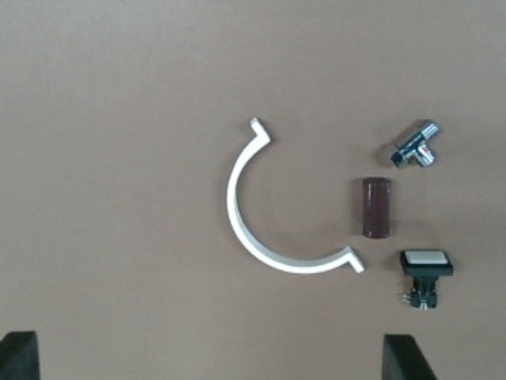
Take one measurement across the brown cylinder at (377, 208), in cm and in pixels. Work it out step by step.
Physical span ≈ 6.2 cm
Endpoints: (377, 178), (377, 237)
Span in pixels = 237 - 178 = 59 px
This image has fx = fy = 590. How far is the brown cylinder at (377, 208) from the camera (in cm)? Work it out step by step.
Distance = focal length · physical span / span in pixels = 590 · 6.2 / 59 = 62.0 cm
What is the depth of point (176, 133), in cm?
64.0
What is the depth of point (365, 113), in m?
0.62
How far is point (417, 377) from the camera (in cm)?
12.7
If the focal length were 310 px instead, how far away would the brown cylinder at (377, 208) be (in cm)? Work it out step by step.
Distance = focal length · physical span / span in pixels = 310 · 6.2 / 59 = 32.6 cm
